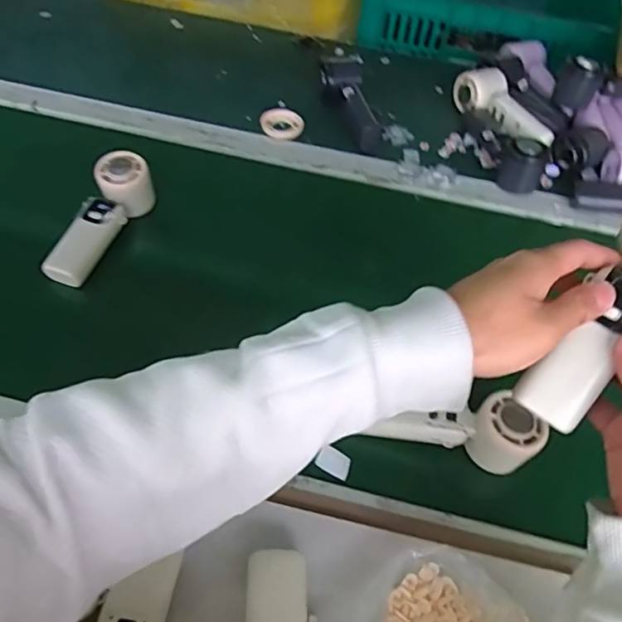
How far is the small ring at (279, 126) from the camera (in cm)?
78.2
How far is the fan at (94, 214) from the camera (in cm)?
60.7
